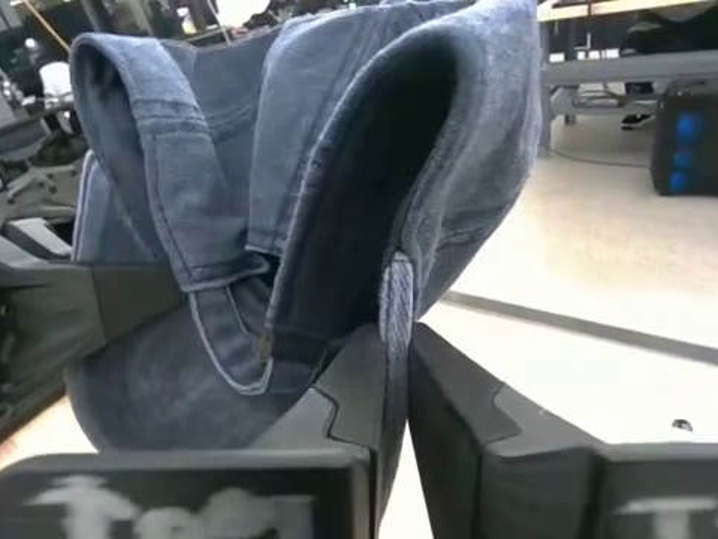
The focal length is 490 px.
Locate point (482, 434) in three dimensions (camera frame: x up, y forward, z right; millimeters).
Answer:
(-21, 63, 16)

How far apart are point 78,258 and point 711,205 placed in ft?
8.471

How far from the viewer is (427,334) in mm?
99

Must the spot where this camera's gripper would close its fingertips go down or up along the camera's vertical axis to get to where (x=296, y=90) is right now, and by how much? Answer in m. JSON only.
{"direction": "up", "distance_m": 0.076}

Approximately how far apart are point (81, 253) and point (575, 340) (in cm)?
174.1

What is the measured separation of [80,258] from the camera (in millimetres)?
177

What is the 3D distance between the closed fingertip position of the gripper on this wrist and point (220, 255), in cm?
9.0

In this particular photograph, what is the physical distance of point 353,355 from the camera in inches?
3.46

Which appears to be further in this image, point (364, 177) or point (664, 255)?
point (664, 255)

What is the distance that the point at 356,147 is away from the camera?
4.50 inches

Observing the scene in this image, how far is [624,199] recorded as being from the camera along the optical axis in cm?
233.7

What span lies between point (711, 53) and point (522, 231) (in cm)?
103.7

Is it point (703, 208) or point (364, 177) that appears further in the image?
point (703, 208)

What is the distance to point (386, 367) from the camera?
8.7cm

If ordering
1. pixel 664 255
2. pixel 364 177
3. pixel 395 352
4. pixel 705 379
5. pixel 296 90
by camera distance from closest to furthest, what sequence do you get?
pixel 395 352 → pixel 364 177 → pixel 296 90 → pixel 705 379 → pixel 664 255

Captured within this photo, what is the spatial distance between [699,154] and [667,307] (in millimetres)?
810

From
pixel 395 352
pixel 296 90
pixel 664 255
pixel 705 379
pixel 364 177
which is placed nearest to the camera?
pixel 395 352

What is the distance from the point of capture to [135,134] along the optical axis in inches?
6.92

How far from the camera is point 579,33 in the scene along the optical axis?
2520 mm

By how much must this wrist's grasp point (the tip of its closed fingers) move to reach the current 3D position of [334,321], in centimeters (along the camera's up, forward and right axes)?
(0.4, 2.4, -1.7)

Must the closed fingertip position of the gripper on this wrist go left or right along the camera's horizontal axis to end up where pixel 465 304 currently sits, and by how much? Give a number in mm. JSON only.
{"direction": "right", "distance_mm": 421}

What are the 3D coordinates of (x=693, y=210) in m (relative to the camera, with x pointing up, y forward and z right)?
(0.260, 2.139, 1.469)

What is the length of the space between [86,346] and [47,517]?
0.154 meters

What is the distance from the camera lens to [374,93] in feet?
0.358

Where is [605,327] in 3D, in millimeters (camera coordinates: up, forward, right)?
(-199, 1696, 854)

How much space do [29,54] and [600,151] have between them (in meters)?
4.509

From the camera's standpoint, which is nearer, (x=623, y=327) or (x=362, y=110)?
(x=362, y=110)
